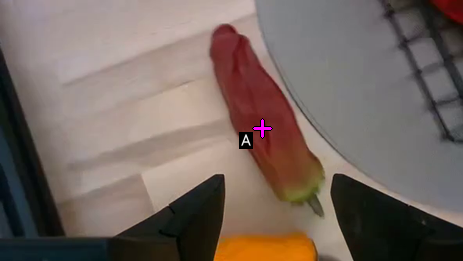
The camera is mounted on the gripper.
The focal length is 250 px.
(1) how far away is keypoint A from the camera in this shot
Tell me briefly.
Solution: 14.8 centimeters, roughly.
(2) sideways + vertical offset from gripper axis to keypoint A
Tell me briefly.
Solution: Shift it 0.4 centimeters left and 1.2 centimeters up.
